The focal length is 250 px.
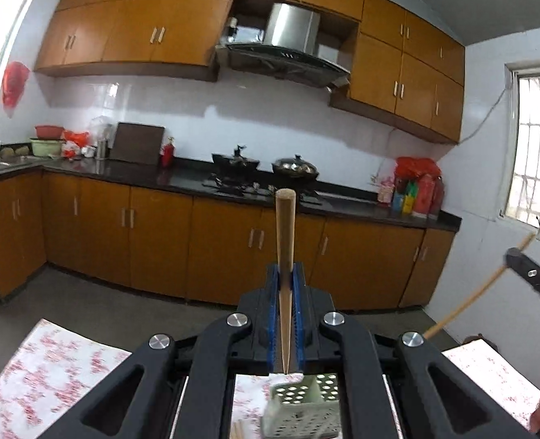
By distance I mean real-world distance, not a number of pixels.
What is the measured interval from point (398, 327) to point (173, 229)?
1.690m

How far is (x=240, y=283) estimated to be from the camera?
1493 millimetres

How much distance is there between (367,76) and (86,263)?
7.419 ft

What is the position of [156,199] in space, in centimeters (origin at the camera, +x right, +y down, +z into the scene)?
(-62.5, -10.4, 128.6)

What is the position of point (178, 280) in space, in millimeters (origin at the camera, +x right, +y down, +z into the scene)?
(-556, 371, 1441)

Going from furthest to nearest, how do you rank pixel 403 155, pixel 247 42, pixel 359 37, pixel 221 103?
1. pixel 403 155
2. pixel 221 103
3. pixel 359 37
4. pixel 247 42

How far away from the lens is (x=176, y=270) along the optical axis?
55.91 inches

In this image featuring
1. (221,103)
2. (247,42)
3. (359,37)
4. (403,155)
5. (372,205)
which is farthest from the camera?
(403,155)

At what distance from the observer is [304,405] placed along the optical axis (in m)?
0.238

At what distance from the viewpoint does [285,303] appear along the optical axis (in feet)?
0.398

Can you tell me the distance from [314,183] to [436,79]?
1366 millimetres

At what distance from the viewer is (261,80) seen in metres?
1.694

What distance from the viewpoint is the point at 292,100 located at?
1.761 metres

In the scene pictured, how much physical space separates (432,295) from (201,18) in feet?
8.950

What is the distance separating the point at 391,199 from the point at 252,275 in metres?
1.304

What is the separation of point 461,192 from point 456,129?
0.538 m

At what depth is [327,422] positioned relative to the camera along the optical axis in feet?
0.883

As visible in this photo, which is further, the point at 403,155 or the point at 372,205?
the point at 403,155

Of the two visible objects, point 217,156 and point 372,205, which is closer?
point 217,156

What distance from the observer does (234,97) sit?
1.706 m

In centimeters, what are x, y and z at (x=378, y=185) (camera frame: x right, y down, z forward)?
(92.9, -29.1, 202.0)

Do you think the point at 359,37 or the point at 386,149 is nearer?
the point at 359,37

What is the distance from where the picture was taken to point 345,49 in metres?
1.514
